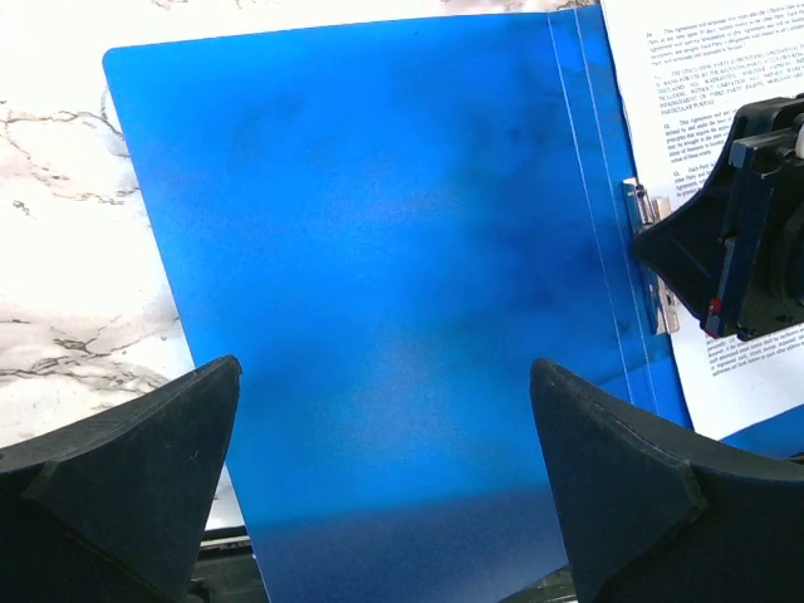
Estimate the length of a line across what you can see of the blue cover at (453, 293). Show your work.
Real span ≈ 25.9 cm
Endpoints: (192, 349), (627, 256)
Span in pixels = √((627 - 192)² + (349 - 256)²) = 445 px
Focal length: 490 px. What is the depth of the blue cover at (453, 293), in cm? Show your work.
Depth = focal length × real span / span in pixels = 490 × 25.9 / 445 = 28.5 cm
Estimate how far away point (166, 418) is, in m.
0.10
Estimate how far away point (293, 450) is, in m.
0.26
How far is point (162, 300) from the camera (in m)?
0.24
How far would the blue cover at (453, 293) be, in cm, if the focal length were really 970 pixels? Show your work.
Depth = focal length × real span / span in pixels = 970 × 25.9 / 445 = 56.5 cm
